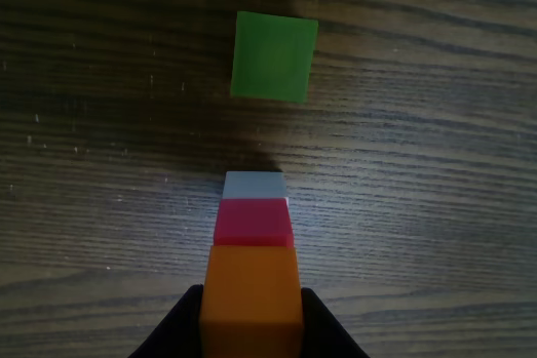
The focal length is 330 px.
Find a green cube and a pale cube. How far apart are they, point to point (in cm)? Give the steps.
Green cube: at (274, 54), depth ≈ 10.7 cm
Pale cube: at (256, 185), depth ≈ 13.9 cm
Gap in the image plane ≈ 4.2 cm
Depth gap = 13.9 - 10.7 = 3.2 cm
Distance = √(gap in the image plane² + depth gap²) = √(4.2² + 3.2²) = 5.3 cm
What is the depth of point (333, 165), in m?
0.15
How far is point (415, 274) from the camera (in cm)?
17.4
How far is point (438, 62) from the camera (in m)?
0.13
